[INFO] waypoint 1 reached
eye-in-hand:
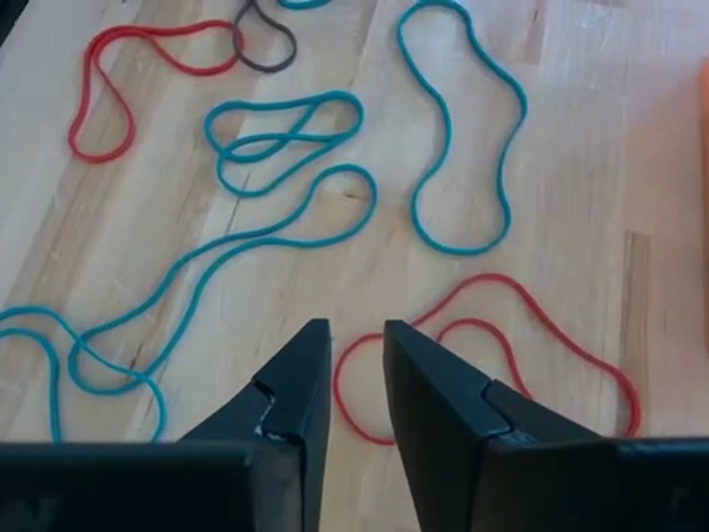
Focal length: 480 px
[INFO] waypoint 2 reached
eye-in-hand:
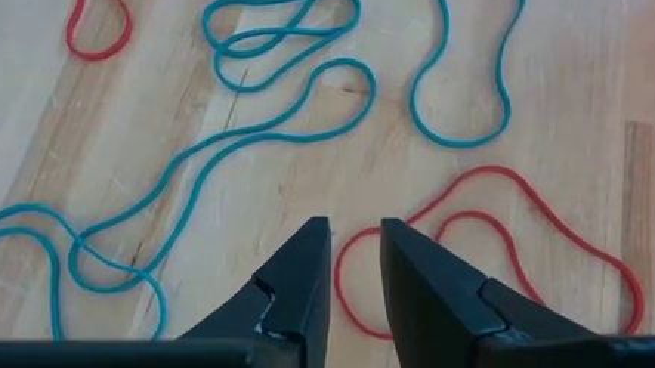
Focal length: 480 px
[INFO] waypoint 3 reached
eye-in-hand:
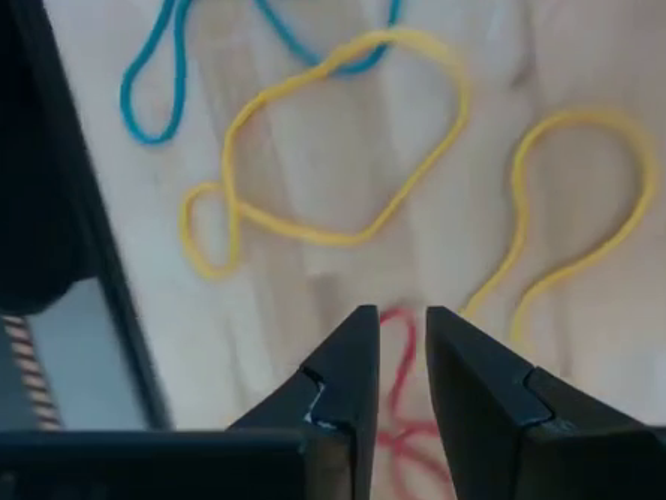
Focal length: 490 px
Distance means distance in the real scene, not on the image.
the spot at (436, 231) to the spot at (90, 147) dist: 0.158 m
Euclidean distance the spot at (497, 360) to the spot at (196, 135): 0.151 m
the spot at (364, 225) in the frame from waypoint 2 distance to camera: 0.194 m
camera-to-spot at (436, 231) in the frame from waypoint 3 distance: 0.154 m
